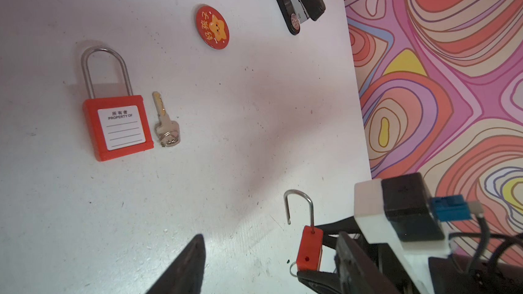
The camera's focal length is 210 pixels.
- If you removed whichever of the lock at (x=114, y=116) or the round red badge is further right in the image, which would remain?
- The lock.
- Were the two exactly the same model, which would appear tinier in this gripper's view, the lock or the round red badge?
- The round red badge.
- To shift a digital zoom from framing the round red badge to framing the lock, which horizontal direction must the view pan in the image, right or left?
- Left.
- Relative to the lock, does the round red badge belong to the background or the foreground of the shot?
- The background.
